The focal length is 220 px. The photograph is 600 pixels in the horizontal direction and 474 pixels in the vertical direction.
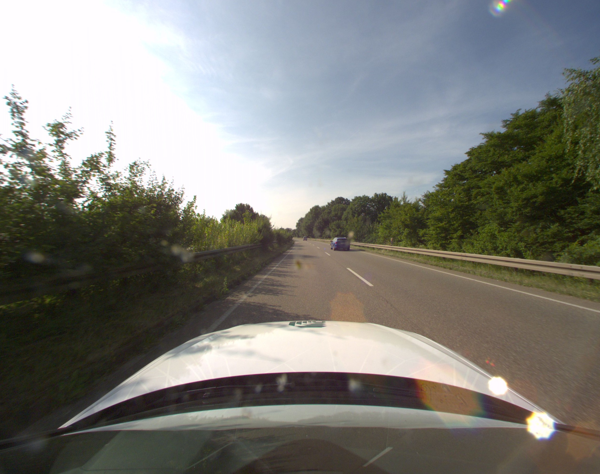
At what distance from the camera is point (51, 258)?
2852mm

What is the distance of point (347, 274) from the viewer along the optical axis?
29.3ft

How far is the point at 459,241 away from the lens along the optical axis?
14.8 metres

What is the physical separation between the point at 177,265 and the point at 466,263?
1108cm

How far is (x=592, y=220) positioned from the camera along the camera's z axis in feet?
26.7

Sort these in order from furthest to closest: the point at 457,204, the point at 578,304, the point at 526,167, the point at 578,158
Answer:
the point at 457,204 → the point at 526,167 → the point at 578,158 → the point at 578,304

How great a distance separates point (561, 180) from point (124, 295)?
1506 centimetres

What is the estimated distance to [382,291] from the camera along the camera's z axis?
6.16 meters

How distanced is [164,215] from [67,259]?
5.96 feet

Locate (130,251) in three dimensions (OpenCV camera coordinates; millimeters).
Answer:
(-3039, 268, 3937)

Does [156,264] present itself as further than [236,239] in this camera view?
No

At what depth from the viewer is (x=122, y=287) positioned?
447cm

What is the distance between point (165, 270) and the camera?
17.4 feet

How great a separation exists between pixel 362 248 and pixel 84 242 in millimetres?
24411

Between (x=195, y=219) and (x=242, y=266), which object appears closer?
(x=195, y=219)

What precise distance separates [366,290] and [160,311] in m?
4.85

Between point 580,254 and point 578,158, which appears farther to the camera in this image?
point 580,254

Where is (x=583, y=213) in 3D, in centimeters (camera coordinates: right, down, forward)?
(1043, -81, 839)

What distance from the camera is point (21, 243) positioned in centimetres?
276

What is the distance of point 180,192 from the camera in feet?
19.1

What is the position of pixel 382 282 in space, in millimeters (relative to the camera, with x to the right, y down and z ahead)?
(2575, 1515, 7416)

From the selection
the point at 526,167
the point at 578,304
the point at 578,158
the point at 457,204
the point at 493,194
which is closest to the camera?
the point at 578,304

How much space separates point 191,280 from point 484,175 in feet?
75.2
